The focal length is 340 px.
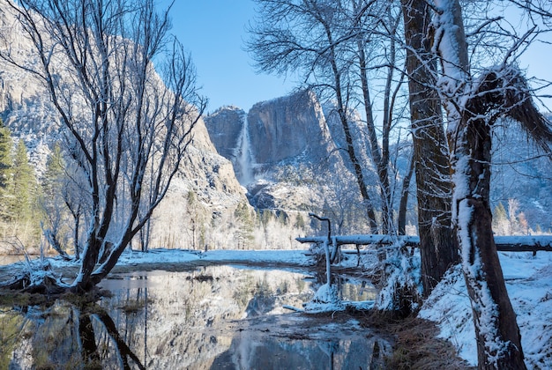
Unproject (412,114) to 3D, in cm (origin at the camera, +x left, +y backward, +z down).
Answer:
(-249, -613, -130)

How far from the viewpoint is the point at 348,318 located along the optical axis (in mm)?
6973

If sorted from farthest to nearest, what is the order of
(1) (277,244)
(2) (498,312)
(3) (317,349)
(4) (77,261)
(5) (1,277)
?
1. (1) (277,244)
2. (4) (77,261)
3. (5) (1,277)
4. (3) (317,349)
5. (2) (498,312)

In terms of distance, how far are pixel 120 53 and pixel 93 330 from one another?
7.18 meters

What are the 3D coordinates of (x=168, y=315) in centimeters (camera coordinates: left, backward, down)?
(241, -757, 295)

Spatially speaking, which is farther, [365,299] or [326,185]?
[326,185]

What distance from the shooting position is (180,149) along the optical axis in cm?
1023

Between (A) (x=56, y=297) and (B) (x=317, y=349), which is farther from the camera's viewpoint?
(A) (x=56, y=297)

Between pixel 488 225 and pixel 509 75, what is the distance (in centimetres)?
114

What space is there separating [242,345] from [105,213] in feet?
19.0

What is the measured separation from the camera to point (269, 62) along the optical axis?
27.9ft

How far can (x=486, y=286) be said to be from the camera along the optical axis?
2.47 meters

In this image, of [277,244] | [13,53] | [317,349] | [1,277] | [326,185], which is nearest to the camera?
[317,349]

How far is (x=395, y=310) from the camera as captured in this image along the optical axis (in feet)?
21.0

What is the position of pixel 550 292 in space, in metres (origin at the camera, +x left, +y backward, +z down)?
(-3.06, -3.74, 1.19)

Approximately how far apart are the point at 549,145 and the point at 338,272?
16772mm

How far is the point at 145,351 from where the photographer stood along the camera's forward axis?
15.6 ft

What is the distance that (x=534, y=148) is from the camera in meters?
3.01

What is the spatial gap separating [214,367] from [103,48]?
312 inches

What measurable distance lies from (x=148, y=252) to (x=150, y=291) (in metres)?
24.3

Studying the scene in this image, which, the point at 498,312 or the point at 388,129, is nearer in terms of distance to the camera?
the point at 498,312

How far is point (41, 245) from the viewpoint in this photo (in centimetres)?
924

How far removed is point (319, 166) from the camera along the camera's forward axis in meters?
10.9
